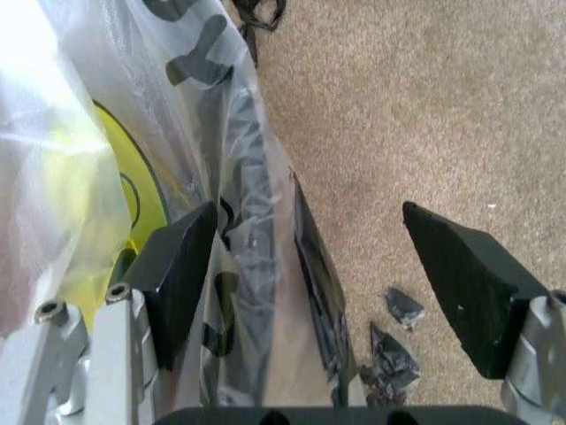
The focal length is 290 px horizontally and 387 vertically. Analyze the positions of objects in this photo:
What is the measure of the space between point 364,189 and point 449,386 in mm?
181

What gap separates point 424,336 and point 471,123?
0.194m

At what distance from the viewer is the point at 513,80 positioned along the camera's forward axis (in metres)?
0.337

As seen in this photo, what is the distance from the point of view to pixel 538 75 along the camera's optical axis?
33.4 cm

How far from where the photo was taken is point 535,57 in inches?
13.29

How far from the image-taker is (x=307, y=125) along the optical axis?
362 millimetres

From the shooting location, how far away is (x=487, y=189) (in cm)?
32.4

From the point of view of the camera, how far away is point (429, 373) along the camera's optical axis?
306mm

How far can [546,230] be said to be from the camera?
12.25 inches

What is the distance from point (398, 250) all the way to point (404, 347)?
0.079m

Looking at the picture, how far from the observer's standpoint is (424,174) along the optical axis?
1.100ft

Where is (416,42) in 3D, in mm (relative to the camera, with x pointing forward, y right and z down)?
(358, 172, -163)

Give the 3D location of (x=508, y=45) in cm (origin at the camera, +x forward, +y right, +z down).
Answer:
(34.3, 27.8, -15.5)

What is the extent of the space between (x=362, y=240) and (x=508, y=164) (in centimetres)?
17.8

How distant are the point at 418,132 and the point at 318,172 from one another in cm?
12.5

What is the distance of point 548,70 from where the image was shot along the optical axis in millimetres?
334

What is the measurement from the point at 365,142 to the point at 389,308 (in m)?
0.149

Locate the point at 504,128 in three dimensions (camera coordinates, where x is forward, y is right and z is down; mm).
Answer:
(331, 262, -77)
